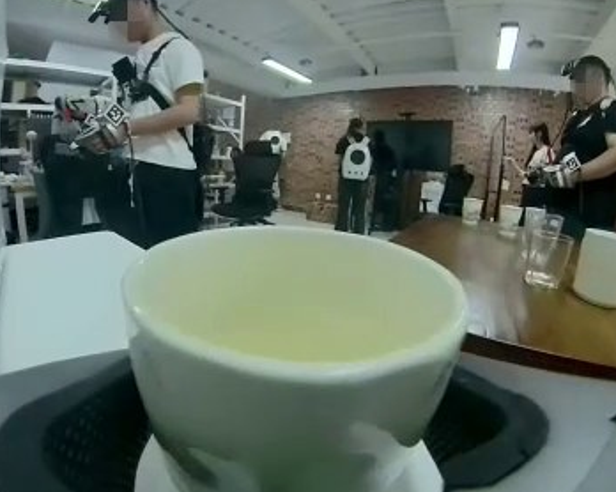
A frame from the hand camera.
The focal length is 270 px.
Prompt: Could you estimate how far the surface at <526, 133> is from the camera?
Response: The camera is 3283mm from the surface at <526, 133>.

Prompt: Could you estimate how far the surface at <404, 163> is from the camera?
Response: The camera is 3647mm from the surface at <404, 163>.

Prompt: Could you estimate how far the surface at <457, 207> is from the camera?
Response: The camera is 3169mm from the surface at <457, 207>.

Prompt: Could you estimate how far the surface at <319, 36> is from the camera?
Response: The camera is 3202mm from the surface at <319, 36>.

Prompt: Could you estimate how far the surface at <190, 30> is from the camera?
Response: The camera is 2737mm from the surface at <190, 30>.

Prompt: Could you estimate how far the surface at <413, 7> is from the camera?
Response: The camera is 2308mm from the surface at <413, 7>.

